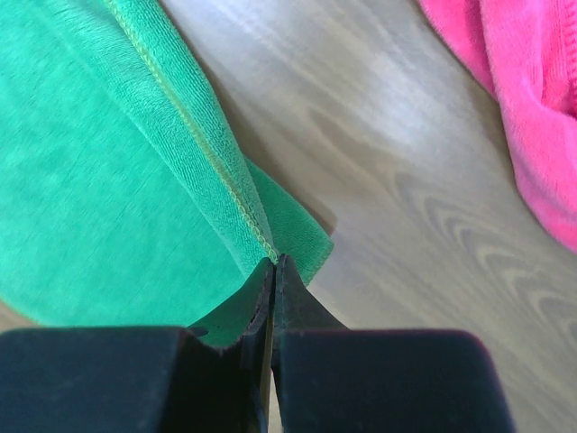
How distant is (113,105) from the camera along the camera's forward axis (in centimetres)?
19.6

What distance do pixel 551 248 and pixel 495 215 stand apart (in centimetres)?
3.9

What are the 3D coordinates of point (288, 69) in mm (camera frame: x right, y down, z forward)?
(-1, -77, 182)

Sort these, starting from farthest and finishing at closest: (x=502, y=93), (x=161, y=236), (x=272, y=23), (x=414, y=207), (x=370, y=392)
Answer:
(x=161, y=236) → (x=414, y=207) → (x=272, y=23) → (x=502, y=93) → (x=370, y=392)

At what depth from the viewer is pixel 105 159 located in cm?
20.7

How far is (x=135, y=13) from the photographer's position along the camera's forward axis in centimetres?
17.5

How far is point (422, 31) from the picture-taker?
170 mm

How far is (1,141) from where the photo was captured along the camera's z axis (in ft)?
0.686

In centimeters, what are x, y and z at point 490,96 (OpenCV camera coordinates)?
(10.0, -6.1, 17.6)

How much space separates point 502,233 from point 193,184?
0.175m

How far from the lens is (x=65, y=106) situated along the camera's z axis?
198mm

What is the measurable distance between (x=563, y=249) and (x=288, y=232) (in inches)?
6.12

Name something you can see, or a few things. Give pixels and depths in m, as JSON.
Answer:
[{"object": "crumpled crimson towel", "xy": [532, 90], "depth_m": 0.147}]

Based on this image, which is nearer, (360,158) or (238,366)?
(238,366)

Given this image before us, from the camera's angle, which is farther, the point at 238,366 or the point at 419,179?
the point at 419,179

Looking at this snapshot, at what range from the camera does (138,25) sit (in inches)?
6.94

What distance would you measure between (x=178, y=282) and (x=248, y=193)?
8.6 cm

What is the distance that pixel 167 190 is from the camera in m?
0.210
